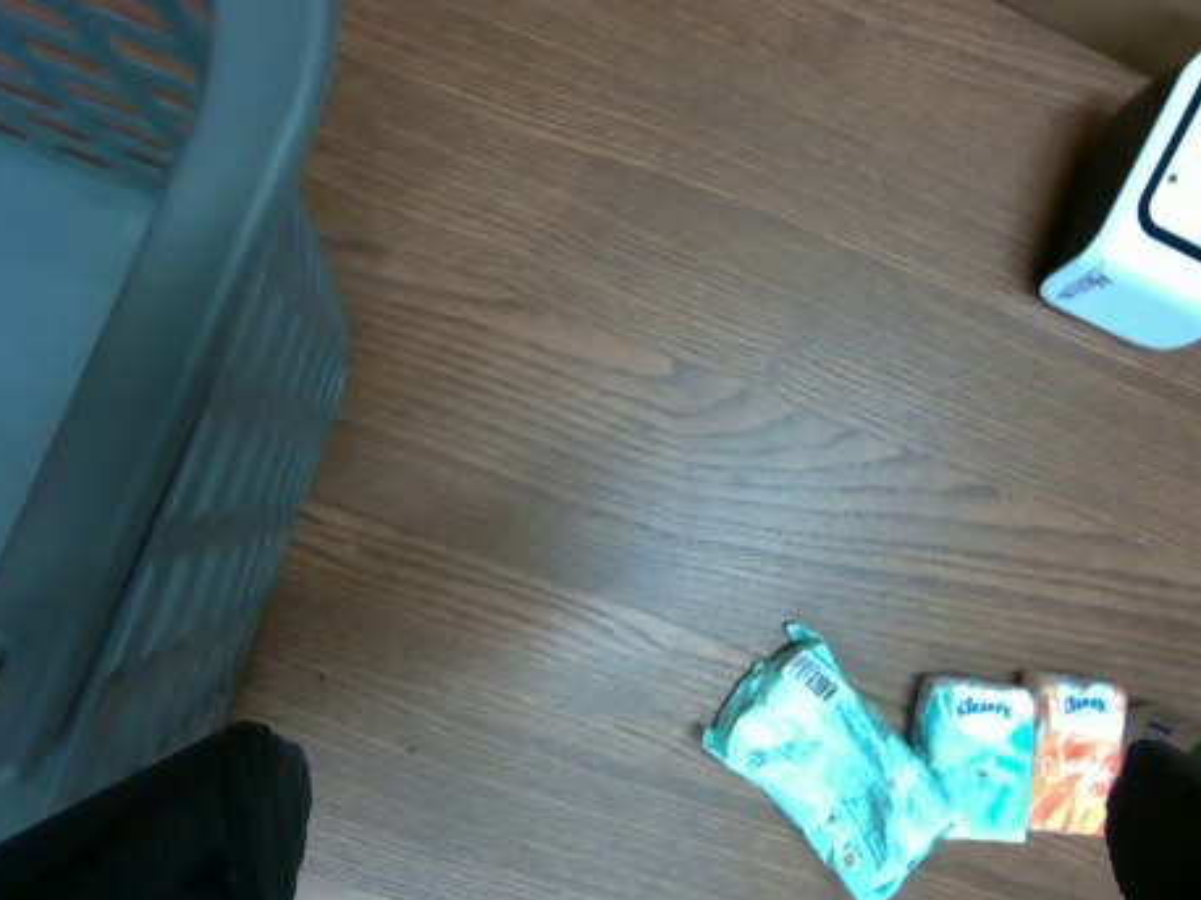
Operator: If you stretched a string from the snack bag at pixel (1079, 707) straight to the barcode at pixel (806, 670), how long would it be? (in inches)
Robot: Approximately 5.7 in.
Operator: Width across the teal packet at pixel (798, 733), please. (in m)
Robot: 0.066 m wide.
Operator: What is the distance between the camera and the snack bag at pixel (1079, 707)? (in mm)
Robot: Around 429 mm.
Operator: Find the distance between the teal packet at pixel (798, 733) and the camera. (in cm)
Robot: The camera is 40.7 cm from the teal packet at pixel (798, 733).
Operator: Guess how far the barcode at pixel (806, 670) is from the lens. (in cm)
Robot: The depth is 41.0 cm.
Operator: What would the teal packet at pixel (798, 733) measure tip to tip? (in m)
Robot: It's 0.117 m long.
